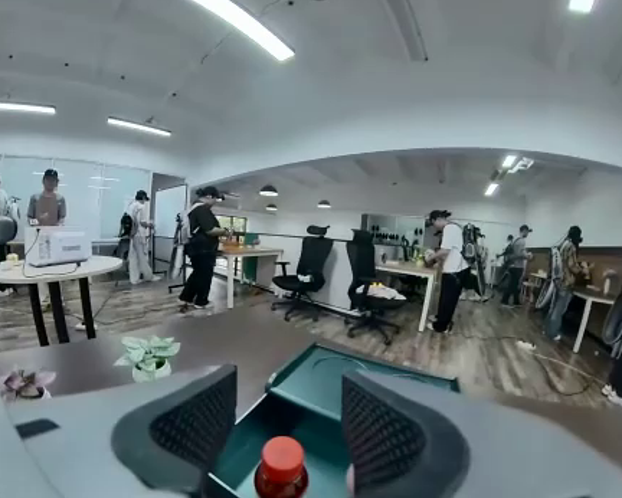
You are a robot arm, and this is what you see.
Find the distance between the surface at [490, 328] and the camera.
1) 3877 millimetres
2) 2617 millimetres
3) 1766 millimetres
2) 2617 millimetres
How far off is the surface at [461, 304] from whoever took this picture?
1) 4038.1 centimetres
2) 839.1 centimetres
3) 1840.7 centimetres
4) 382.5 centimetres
4) 382.5 centimetres
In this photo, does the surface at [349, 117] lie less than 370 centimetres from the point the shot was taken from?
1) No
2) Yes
2) Yes
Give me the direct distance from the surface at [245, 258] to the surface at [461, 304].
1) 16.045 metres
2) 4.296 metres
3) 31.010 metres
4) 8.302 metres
2) 4.296 metres
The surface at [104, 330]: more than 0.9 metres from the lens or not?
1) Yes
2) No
1) Yes
